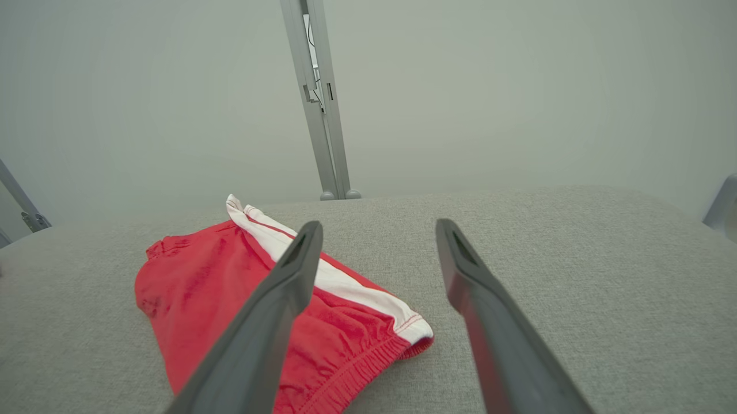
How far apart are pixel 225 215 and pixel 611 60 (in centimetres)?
76.2

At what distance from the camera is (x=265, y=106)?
2.124ft

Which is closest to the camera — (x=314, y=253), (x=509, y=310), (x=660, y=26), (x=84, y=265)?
(x=509, y=310)

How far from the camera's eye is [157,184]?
2.564 feet

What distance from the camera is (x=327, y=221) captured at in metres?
0.377

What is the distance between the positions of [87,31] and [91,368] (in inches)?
29.91

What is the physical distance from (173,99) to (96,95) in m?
0.205

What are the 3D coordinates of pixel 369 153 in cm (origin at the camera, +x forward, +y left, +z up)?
(68.4, -0.3, 12.6)

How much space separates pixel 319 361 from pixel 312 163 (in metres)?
0.587

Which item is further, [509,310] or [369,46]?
[369,46]

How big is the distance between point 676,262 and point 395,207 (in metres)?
0.287

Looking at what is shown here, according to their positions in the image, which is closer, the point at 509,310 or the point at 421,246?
the point at 509,310

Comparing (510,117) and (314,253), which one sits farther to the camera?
(510,117)

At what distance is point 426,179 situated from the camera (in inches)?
27.71

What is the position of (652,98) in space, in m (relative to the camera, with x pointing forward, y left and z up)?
(0.566, -0.587, 0.223)

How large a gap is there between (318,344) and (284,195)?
24.67 inches

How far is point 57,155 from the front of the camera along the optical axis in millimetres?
764

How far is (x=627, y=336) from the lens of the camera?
7.77 inches

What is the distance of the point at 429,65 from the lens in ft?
1.899

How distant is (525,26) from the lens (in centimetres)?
53.0

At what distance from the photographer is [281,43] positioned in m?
0.581

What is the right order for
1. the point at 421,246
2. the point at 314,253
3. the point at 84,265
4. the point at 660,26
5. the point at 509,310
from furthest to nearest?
the point at 660,26, the point at 84,265, the point at 421,246, the point at 314,253, the point at 509,310

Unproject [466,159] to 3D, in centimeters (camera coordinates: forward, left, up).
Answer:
(67.0, -22.9, 10.8)
